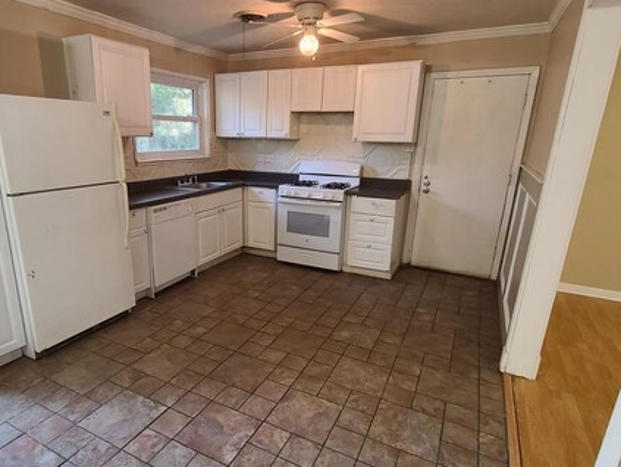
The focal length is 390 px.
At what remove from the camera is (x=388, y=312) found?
10.7 feet

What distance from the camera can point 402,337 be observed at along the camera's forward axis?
2.88m

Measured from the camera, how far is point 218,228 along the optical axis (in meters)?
4.03

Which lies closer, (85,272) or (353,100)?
(85,272)

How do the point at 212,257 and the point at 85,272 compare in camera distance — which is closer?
the point at 85,272

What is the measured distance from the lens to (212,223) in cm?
391

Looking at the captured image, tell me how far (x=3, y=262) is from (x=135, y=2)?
6.83ft

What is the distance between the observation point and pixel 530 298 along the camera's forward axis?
7.93ft

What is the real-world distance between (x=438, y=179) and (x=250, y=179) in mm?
2178

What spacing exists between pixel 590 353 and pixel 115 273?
132 inches

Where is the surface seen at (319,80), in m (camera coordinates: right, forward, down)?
(0.06, 4.16, -1.60)

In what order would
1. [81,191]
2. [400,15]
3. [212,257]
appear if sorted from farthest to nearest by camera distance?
[212,257]
[400,15]
[81,191]

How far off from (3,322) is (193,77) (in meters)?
3.13

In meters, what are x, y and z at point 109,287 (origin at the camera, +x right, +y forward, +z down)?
(-1.49, 2.67, 0.40)

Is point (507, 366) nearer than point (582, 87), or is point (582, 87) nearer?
point (582, 87)

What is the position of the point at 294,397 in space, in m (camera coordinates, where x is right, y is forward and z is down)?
(-0.10, 2.14, 0.92)

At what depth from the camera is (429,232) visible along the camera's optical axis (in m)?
4.33

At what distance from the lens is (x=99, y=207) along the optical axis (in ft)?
8.26

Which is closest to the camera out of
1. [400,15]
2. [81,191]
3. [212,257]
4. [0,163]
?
[0,163]

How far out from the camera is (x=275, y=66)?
4607 millimetres

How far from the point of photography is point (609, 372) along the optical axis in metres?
2.60

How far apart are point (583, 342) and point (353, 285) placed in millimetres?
1758

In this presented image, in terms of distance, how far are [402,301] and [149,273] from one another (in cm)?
222
